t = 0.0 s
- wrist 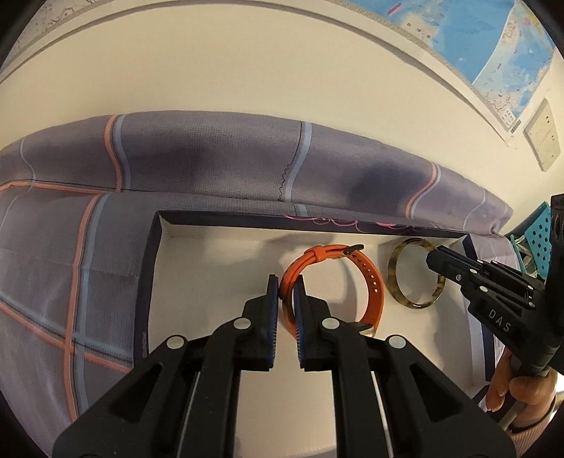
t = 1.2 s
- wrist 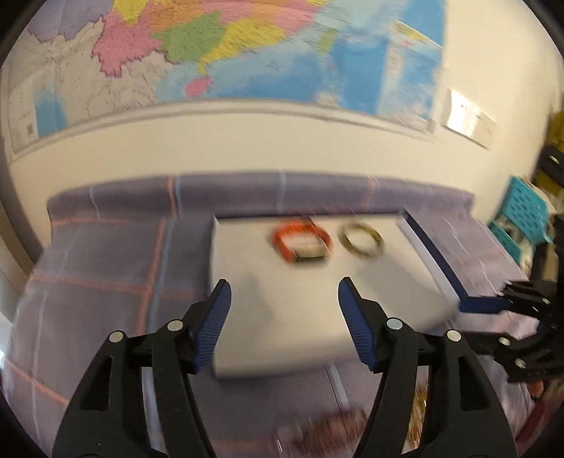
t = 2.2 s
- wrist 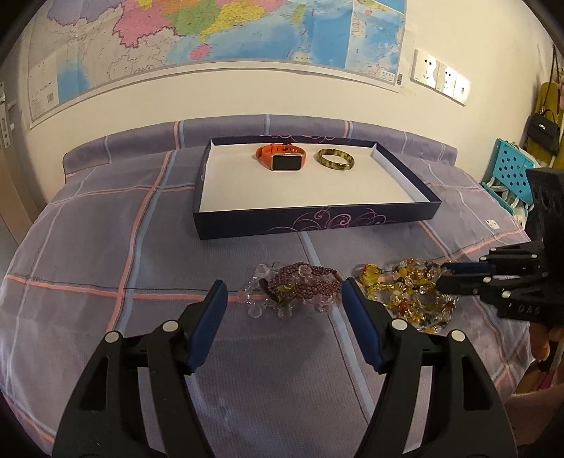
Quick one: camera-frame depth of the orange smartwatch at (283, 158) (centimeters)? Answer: It's about 28.2 centimeters away.
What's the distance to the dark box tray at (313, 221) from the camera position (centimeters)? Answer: 20.5 centimeters.
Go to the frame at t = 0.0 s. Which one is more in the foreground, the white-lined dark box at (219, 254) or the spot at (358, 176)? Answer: Looks like the white-lined dark box at (219, 254).
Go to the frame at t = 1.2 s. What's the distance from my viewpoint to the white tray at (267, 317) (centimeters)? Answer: Looks like 19.4 centimeters.
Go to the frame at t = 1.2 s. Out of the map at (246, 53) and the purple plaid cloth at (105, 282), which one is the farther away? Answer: The map lies farther out.
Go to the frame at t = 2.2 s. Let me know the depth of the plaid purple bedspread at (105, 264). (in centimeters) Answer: Approximately 15.2 centimeters.
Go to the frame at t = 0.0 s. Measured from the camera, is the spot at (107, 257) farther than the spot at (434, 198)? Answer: no
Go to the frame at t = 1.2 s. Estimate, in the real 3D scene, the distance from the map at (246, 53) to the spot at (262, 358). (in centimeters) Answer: About 34.6 centimeters, straight-line.
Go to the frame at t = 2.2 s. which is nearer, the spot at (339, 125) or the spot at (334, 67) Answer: It's the spot at (334, 67).
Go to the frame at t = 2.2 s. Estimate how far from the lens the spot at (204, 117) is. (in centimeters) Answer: 35.4 centimeters, roughly.
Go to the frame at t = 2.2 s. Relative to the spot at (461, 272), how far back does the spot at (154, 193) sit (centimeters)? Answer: Depth difference is 8.8 centimeters.
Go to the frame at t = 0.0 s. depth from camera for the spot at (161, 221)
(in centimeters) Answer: I'd estimate 11.5 centimeters.
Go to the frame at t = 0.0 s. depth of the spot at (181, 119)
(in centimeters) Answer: It's 14.4 centimeters away.
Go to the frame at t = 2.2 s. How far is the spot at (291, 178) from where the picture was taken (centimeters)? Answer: 28.2 centimeters from the camera.
